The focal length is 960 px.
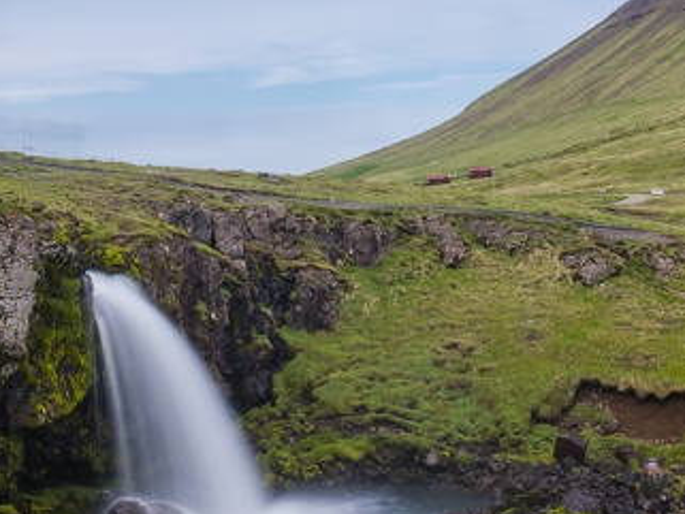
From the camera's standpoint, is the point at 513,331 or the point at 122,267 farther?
the point at 513,331

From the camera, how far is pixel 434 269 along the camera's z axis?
6128 cm

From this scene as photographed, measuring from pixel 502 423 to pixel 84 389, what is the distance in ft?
61.2

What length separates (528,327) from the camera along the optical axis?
52.3m

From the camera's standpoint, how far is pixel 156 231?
48090 millimetres

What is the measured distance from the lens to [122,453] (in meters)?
39.0

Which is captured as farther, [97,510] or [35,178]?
[35,178]

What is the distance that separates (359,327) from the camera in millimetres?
55139

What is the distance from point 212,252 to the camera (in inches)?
1988

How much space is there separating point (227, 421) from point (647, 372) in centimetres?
1997

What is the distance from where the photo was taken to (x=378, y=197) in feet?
258

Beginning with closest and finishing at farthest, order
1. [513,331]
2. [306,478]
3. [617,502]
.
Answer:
[617,502] → [306,478] → [513,331]

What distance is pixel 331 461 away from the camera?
42.4m

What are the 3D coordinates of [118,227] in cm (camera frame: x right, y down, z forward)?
(-1063, -144, 4766)

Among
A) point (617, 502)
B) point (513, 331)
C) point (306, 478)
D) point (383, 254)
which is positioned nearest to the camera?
point (617, 502)

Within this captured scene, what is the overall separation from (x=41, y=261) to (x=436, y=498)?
58.1 feet

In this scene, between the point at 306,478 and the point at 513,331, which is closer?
the point at 306,478

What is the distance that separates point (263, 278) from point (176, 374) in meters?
13.3

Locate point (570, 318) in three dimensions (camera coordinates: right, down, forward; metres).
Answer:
(12.84, 3.48, 52.58)

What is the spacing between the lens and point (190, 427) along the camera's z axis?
4128 cm

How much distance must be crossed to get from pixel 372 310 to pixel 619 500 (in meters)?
24.2

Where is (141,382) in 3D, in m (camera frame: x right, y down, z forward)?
(-8.14, 5.20, 40.77)

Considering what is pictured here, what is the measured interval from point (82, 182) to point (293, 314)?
1890cm
